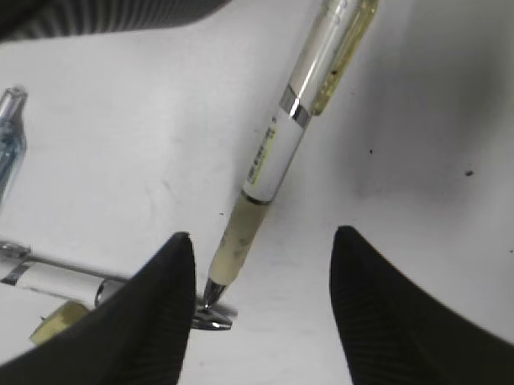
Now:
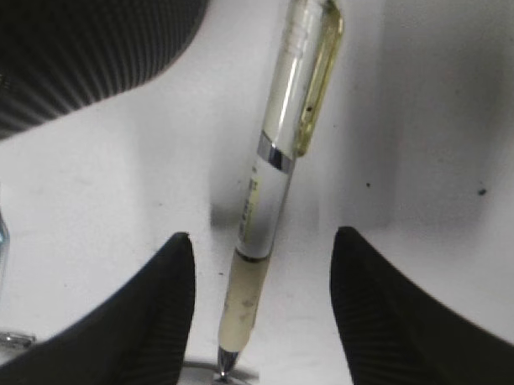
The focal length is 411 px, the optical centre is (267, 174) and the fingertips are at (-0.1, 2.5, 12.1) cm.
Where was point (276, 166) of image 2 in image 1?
[295, 119]
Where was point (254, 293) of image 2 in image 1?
[251, 233]
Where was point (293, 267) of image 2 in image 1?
[289, 216]
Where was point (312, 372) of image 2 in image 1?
[287, 316]
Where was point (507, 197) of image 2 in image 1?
[493, 181]
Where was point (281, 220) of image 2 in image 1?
[288, 171]
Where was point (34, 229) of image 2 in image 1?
[51, 144]
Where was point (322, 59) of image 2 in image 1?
[354, 28]
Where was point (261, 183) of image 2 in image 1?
[278, 132]
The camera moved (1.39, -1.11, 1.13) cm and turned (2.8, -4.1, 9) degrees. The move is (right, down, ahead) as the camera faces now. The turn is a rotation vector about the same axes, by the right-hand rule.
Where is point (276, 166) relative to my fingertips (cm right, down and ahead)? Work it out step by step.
Match in image 1: (295, 119)
Lens distortion: small
With the camera's turn undone = (295, 119) rotated by (-2.8, 4.1, -9) degrees = (317, 133)
Parallax in x = 317 - 276 = 41 px
Pixels from centre = 317 - 267 = 50 px
Depth = (focal length × move right - pixels from centre × move ahead) / parallax = (411 × 1.39 - 50 × 1.13) / 41 = (571.29 - 56.5) / 41 = 514.79 / 41 = 12.6 cm
Right of the camera = (x - centre x) × depth / focal length = (276 - 267) × 12.6 / 411 = 0.3 cm
Down from the camera = (y - centre y) × depth / focal length = (166 - 174) × 12.6 / 411 = -0.2 cm
Offset = (right, down, depth) - fingertips = (0.3, -0.2, 12.6) - (-0.1, 2.5, 12.1) = (0.4, -2.7, 0.5) cm
Between the fingers? no
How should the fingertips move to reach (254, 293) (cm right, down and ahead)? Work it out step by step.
Match in image 1: (251, 233)
Lens distortion: small
With the camera's turn undone = (251, 233) rotated by (-2.8, 4.1, -9) degrees = (291, 253)
Parallax in y = 253 - 293 = -40 px
Pixels from centre = 253 - 174 = 79 px
Depth = (focal length × move down - pixels from centre × move ahead) / parallax = (411 × (-1.11) - 79 × 1.13) / (-40) = (-456.21 - 89.27) / (-40) = -545.48 / (-40) = 13.6 cm
Right of the camera = (x - centre x) × depth / focal length = (254 - 267) × 13.6 / 411 = -0.4 cm
Down from the camera = (y - centre y) × depth / focal length = (293 - 174) × 13.6 / 411 = 3.9 cm
Offset = (right, down, depth) - fingertips = (-0.4, 3.9, 13.6) - (-0.1, 2.5, 12.1) = (-0.3, 1.4, 1.5) cm
Between the fingers? no
